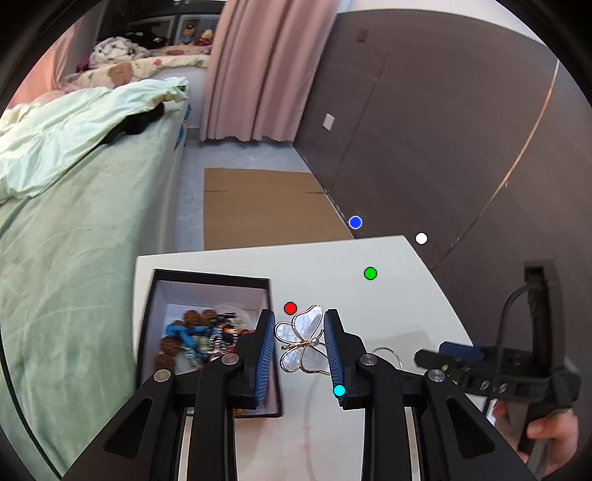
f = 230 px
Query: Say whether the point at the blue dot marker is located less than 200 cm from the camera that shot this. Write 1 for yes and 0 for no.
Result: 1
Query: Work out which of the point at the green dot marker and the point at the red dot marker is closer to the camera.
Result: point at the red dot marker
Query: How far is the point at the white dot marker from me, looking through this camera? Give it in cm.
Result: 74.0
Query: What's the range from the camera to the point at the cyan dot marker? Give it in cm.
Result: 7.0
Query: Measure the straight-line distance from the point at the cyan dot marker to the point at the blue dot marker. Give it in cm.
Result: 108.3
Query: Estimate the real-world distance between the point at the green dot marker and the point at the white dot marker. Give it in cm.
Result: 54.9
